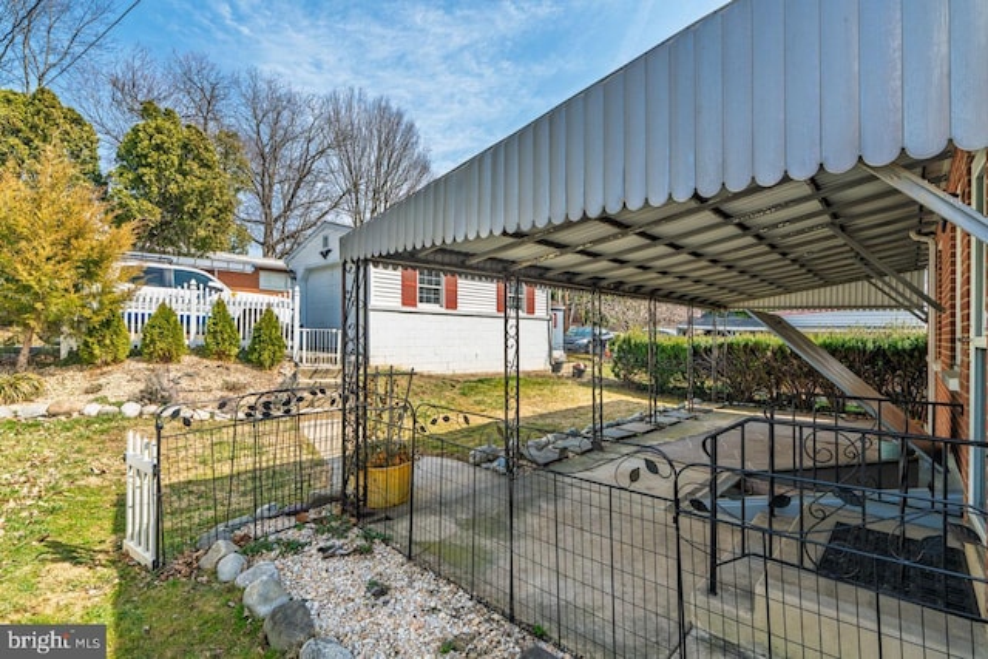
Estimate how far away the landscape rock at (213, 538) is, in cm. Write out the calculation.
Opposite edges: (196, 545), (231, 530)
True size ≈ 31.1 cm
Size in the image = sqrt((231 - 196)^2 + (545 - 530)^2) = 38 px
Focal length ≈ 450 px
Distance from the camera = focal length * true size / size in the image = 450 * 31.1 / 38 = 368.3 cm
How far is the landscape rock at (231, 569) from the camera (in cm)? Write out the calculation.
Opposite edges: (216, 567), (246, 567)
True size ≈ 21.2 cm
Size in the image = 246 - 216 = 30 px
Distance from the camera = focal length * true size / size in the image = 450 * 21.2 / 30 = 318.0 cm
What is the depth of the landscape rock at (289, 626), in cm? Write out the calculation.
Opposite edges: (289, 600), (289, 653)
True size ≈ 29.4 cm
Size in the image = 653 - 600 = 53 px
Distance from the camera = focal length * true size / size in the image = 450 * 29.4 / 53 = 249.6 cm
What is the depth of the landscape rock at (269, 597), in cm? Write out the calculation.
Opposite edges: (244, 611), (282, 584)
True size ≈ 28.5 cm
Size in the image = sqrt((282 - 244)^2 + (611 - 584)^2) = 47 px
Distance from the camera = focal length * true size / size in the image = 450 * 28.5 / 47 = 272.9 cm
